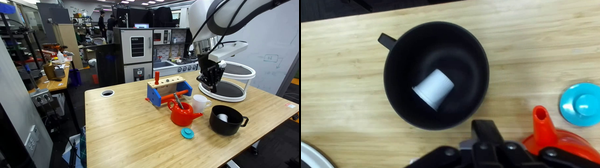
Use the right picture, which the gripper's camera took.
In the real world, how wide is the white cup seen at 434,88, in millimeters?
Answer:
approximately 47 mm
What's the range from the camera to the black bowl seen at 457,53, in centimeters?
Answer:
approximately 35.5 cm
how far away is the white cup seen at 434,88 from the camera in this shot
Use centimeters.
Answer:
approximately 33.2 cm
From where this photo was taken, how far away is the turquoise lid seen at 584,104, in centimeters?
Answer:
approximately 30.5 cm
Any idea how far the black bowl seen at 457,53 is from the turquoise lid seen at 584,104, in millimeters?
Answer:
approximately 182 mm
